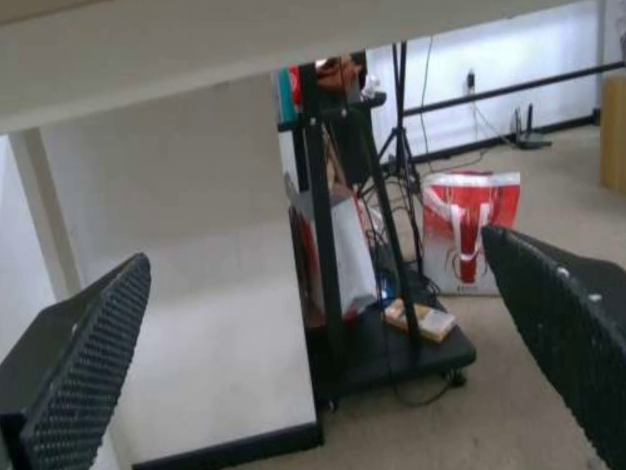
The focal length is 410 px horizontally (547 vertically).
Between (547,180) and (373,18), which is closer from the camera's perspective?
(373,18)

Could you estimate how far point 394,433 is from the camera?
3.220 ft

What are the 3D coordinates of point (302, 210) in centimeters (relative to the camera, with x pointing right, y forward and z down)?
(-2.6, 116.2, -5.2)

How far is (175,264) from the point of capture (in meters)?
0.84

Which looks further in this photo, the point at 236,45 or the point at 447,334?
the point at 447,334

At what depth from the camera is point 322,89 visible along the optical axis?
3.116ft

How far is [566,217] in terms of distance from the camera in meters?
1.85

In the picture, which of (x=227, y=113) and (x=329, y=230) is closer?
(x=227, y=113)

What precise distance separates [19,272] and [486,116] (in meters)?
2.97

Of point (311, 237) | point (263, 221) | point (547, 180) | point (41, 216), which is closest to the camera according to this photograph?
point (41, 216)

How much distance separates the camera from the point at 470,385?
108.1 cm

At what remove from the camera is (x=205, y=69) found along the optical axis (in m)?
0.23

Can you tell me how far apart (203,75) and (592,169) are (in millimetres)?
2607

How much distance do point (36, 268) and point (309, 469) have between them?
67.3 cm

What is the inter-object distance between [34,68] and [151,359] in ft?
2.45

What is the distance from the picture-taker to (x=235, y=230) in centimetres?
84.0

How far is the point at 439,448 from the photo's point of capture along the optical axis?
92.8cm

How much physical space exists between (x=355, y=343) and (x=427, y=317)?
208mm

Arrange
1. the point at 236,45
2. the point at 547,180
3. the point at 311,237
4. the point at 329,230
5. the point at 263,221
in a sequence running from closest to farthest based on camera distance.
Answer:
1. the point at 236,45
2. the point at 263,221
3. the point at 329,230
4. the point at 311,237
5. the point at 547,180

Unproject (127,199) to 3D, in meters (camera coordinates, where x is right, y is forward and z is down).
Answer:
(-0.372, 0.793, -0.053)

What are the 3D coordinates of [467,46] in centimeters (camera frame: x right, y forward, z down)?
(108.7, 291.1, -99.3)

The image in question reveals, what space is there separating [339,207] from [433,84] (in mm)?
2131

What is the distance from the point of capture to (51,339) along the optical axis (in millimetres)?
83
